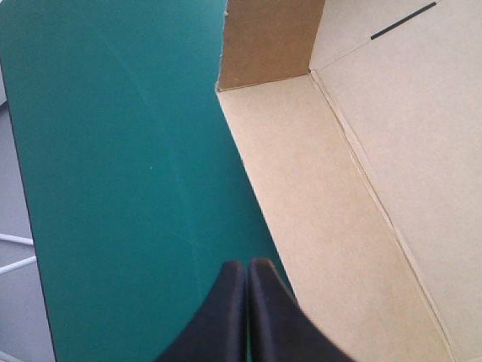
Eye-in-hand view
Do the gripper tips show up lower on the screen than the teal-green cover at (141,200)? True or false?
True.

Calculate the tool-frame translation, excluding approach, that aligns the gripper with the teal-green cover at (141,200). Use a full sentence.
In the end effector's frame, pointing the fingers straight at the teal-green cover at (141,200) calls for a shift of 10.8 cm left and 10.7 cm down.

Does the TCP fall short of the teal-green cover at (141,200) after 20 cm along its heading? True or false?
true

